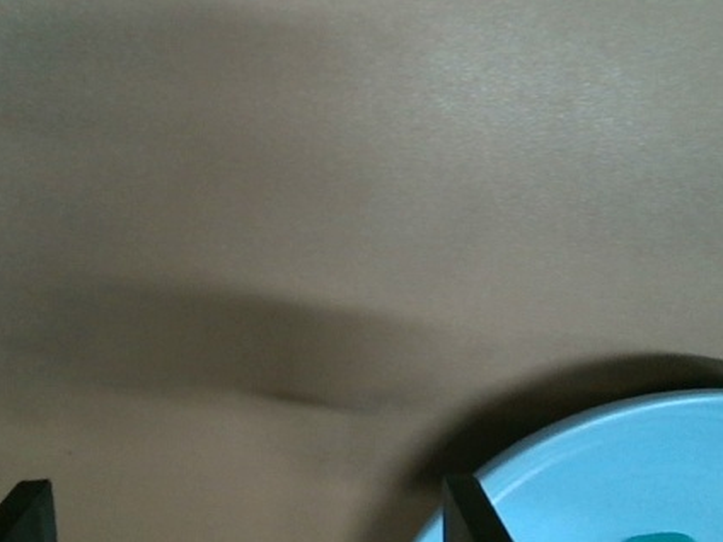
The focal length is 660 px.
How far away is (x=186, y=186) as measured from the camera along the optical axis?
19.1 centimetres

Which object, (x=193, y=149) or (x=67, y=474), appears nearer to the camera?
(x=193, y=149)

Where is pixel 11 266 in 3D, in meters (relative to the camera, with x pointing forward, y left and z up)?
(0.193, 0.108, 0.001)

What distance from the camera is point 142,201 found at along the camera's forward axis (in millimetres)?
191

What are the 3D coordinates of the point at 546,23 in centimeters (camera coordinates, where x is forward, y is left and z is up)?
(18.7, -5.1, 6.9)

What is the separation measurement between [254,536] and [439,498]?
2.52 inches

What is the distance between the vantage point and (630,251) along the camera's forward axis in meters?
0.208

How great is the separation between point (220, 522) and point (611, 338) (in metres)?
0.142

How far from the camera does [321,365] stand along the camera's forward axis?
0.211 meters

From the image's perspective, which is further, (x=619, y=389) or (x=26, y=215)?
(x=619, y=389)

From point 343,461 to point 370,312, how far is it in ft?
0.172

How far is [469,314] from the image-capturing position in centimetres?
21.0

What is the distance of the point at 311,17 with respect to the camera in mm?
181

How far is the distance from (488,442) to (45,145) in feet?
0.549

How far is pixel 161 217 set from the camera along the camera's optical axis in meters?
0.193

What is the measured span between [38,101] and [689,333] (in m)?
0.210

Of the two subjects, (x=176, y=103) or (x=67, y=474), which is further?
(x=67, y=474)

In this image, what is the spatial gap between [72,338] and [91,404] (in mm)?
24

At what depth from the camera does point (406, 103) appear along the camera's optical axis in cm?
19.0

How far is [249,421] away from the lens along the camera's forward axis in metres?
0.214

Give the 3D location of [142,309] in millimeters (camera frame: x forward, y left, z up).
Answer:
(201, 68, -12)
